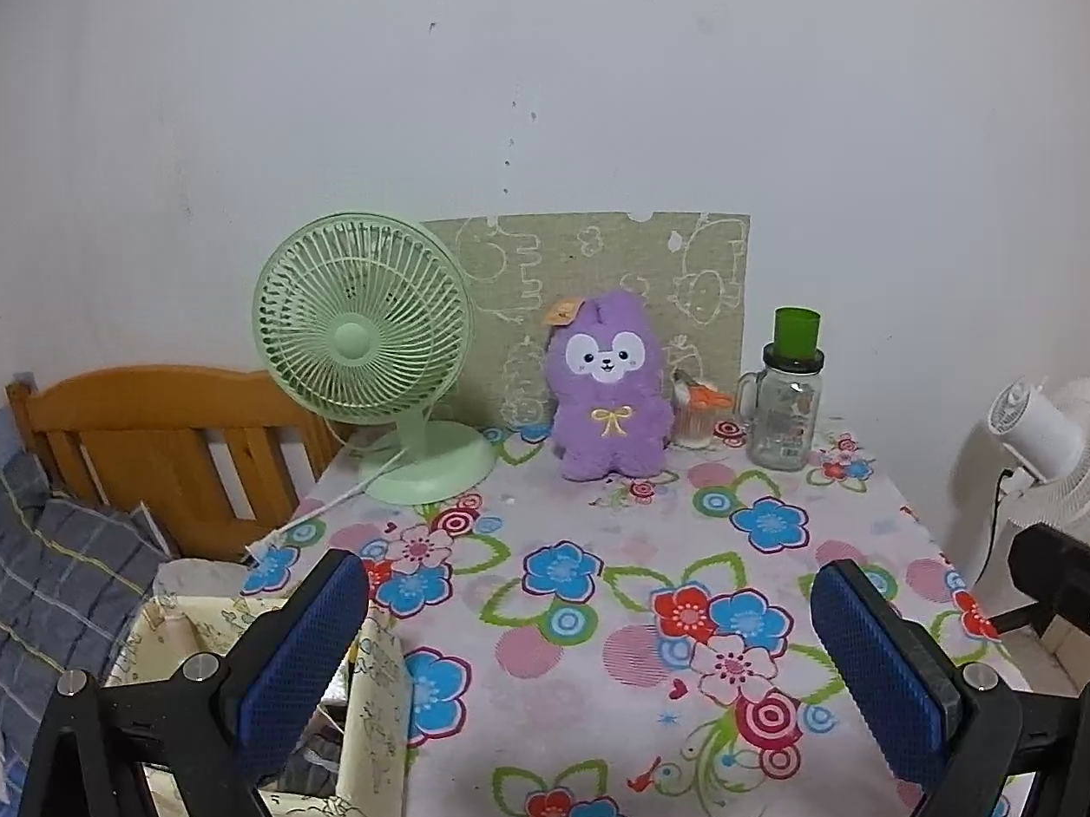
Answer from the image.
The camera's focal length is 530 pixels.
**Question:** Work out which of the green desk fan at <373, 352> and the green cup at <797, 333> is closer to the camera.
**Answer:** The green desk fan

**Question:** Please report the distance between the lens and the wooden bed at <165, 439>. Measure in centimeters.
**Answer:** 71.2 centimeters

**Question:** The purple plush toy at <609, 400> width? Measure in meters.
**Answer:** 0.132 meters

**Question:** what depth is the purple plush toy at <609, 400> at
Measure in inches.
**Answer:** 23.1 inches

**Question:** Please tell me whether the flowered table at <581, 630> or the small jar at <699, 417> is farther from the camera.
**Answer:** The small jar

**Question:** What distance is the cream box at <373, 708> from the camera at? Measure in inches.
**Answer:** 9.9 inches

